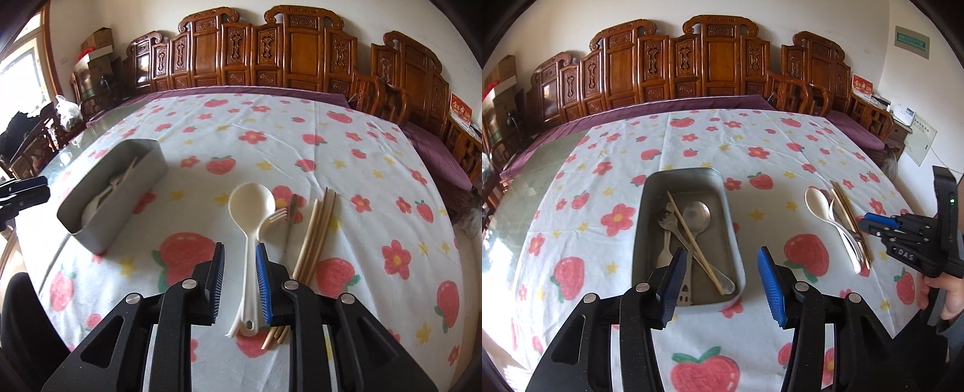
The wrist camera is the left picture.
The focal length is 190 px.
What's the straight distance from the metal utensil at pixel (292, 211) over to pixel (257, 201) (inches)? 2.0 inches
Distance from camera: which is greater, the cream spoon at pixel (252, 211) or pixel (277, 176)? pixel (277, 176)
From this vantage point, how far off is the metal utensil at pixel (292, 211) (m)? 0.233 meters
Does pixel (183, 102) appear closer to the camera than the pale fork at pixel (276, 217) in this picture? no
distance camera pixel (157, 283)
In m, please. 0.180 meters
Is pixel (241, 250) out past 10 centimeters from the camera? yes
